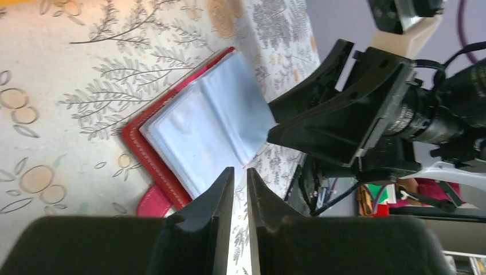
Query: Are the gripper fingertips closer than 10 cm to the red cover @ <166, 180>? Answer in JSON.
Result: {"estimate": true}
